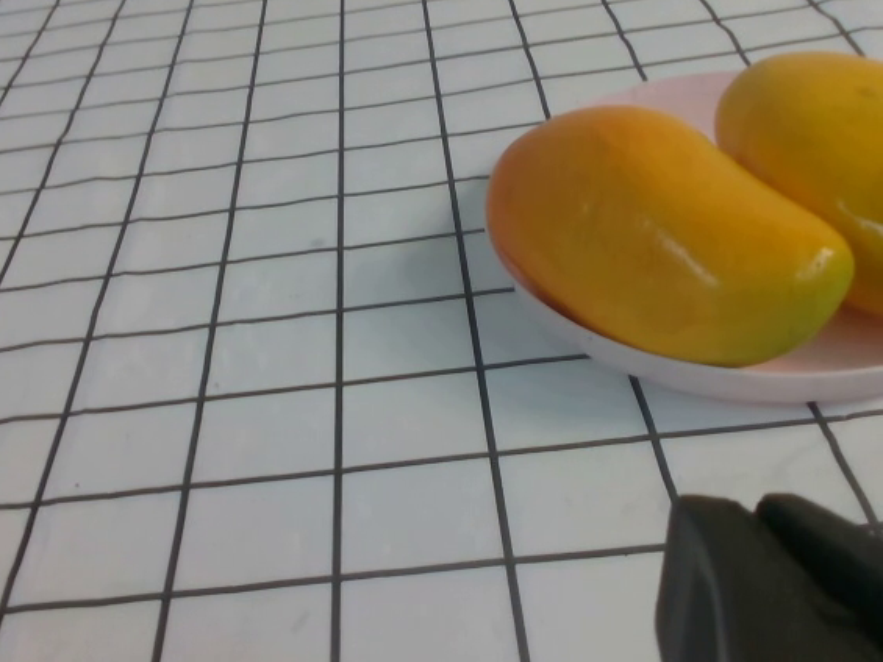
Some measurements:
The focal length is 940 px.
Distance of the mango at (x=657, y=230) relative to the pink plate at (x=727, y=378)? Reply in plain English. The segment joining the pink plate and the mango has a length of 0.049 metres.
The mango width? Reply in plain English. A grasp on the mango requires a jaw opening of about 0.067 metres.
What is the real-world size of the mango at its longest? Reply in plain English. Based on the photo, the length of the mango is estimated at 0.117 metres.
